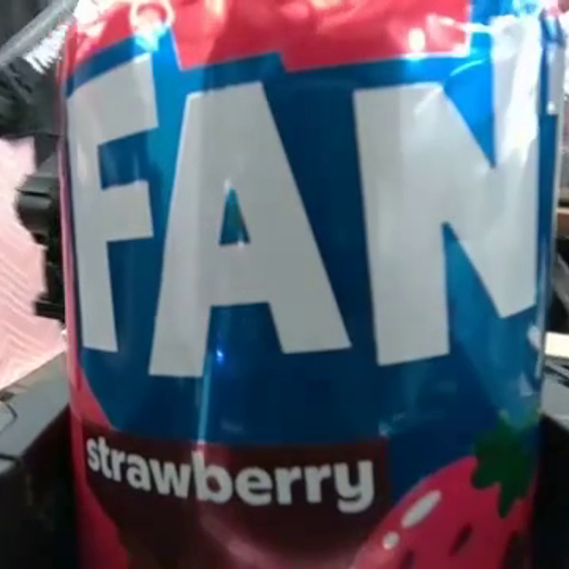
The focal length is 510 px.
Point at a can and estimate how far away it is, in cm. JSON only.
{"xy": [312, 144], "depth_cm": 5.5}
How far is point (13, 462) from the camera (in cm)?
6.6
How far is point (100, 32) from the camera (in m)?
0.062
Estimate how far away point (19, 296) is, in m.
2.136
